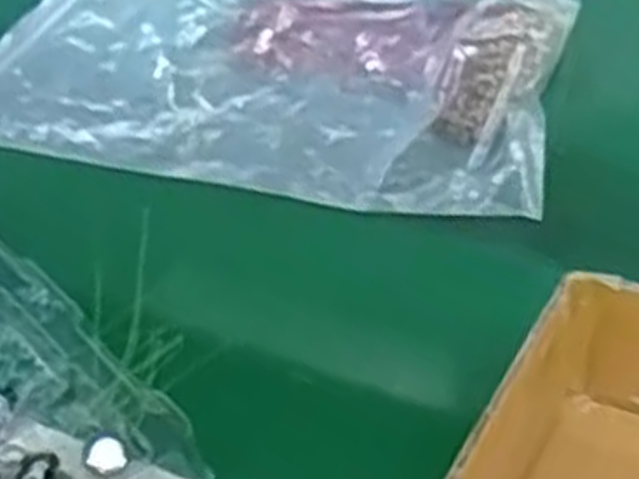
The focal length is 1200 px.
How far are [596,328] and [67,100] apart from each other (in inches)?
13.08

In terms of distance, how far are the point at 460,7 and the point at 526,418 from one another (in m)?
0.26

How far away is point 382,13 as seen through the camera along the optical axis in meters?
0.64

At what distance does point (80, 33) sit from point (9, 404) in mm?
312

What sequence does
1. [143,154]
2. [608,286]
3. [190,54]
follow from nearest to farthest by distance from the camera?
[608,286]
[143,154]
[190,54]

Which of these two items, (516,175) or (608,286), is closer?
(608,286)

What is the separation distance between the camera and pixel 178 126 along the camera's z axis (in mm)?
598

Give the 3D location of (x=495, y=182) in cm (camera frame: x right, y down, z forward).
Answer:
(7.6, -2.5, 52.3)

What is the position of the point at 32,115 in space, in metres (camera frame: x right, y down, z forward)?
(-0.149, -0.064, 0.621)

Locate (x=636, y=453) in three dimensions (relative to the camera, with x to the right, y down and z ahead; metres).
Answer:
(0.105, 0.071, 0.403)

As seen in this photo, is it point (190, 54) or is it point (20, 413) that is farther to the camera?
point (190, 54)

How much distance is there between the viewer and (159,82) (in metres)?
0.64

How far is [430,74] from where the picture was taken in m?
0.58

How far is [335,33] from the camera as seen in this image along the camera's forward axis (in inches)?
25.20

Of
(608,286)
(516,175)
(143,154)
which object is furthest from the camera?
(143,154)

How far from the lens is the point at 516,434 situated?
1.344 ft

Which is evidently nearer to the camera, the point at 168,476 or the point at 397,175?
the point at 168,476

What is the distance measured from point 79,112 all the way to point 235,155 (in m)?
0.10

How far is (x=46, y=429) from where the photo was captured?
42.8 centimetres

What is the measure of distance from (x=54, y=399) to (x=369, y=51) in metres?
0.27

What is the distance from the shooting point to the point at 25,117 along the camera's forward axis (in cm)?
61.7

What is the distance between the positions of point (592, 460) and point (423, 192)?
165mm

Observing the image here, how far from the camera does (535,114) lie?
543 mm
